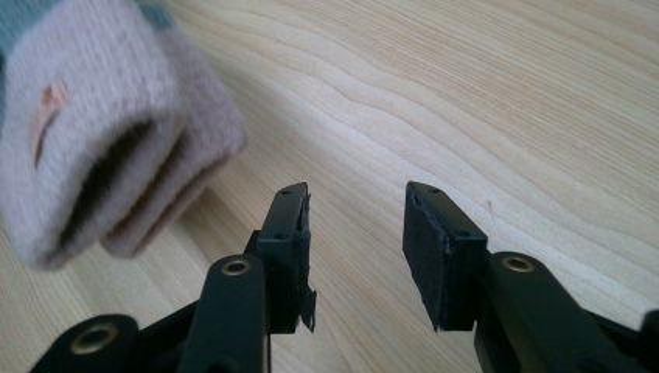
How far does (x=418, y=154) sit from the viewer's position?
18.1 cm

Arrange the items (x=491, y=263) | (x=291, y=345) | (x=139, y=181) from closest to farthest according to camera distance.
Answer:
(x=491, y=263) < (x=139, y=181) < (x=291, y=345)

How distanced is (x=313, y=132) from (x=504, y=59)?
120 mm

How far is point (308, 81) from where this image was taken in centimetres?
20.8

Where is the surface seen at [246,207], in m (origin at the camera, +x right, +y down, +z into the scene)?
(-0.044, 0.011, 0.182)

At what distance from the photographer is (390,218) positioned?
170mm

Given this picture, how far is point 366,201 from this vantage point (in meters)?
0.17

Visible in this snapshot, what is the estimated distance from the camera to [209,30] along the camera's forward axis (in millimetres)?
235

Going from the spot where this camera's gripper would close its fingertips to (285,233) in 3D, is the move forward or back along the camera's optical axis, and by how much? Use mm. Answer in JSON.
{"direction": "back", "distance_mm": 37}

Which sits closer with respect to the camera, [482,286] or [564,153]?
[482,286]

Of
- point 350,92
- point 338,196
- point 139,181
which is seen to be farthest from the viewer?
point 350,92

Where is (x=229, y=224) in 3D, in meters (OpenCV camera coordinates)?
(-0.052, 0.020, 0.179)

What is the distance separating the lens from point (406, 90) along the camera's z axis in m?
0.20

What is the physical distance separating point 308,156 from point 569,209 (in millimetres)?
133

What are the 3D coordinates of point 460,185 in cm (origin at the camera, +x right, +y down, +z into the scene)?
(6.8, -0.1, 17.2)

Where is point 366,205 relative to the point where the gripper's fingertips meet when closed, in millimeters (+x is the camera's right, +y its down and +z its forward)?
(11, 1, 62)

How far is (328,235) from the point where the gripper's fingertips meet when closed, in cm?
6.1

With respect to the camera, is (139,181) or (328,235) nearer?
(139,181)

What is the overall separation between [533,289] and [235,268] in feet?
0.19

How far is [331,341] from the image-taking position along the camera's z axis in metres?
0.15

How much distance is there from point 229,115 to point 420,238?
0.09 meters

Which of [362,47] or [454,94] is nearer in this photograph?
[454,94]

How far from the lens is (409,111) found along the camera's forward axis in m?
0.19

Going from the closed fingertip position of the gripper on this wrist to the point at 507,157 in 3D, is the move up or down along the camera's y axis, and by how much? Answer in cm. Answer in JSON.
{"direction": "up", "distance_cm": 2.4}

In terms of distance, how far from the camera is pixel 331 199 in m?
0.18

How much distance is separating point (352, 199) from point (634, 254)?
13.0cm

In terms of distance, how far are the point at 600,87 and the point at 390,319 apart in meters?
0.17
